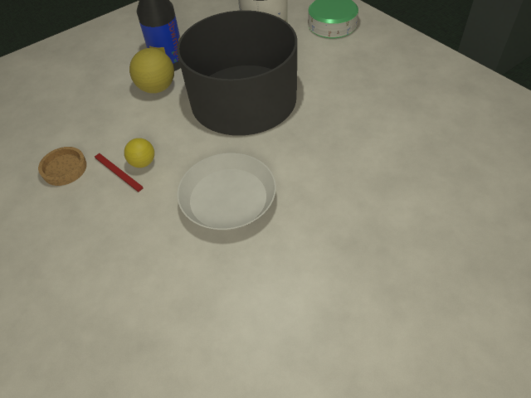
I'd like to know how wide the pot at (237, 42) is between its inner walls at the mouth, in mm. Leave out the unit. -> 158
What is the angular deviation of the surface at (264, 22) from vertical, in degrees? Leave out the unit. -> 0
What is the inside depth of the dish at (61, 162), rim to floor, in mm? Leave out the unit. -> 10
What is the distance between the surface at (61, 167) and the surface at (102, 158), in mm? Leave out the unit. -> 56
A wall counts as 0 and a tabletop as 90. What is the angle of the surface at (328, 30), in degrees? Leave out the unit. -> 0
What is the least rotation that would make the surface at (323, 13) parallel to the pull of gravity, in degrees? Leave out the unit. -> 89
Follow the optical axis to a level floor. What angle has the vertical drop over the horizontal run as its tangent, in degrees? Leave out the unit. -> 52
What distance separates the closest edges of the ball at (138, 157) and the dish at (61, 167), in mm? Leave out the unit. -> 58
